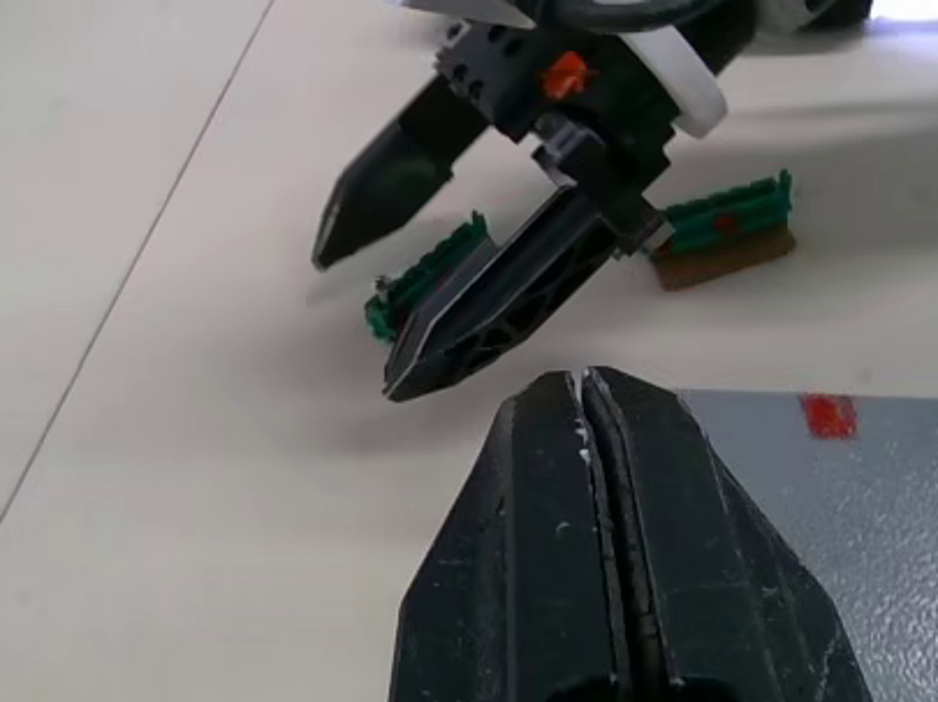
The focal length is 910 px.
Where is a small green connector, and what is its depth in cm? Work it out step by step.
Pixel: (380, 318)
Edges: (371, 327), (460, 226)
Apparent size = √((460 − 371)² + (327 − 226)²) = 135 px
True size ≈ 4.1 cm
Depth = focal length × true size / apparent size = 910 × 4.1 / 135 = 27.6 cm
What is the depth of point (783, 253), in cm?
27.6
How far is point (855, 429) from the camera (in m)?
0.17
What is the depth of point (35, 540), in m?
0.27
